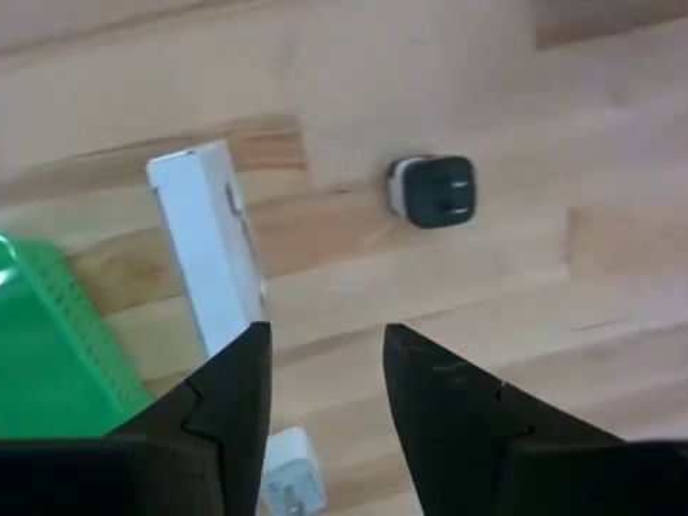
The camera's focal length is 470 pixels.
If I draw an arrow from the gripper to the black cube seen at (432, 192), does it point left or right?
right
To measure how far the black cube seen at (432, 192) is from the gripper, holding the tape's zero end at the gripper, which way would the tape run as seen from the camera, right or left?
right
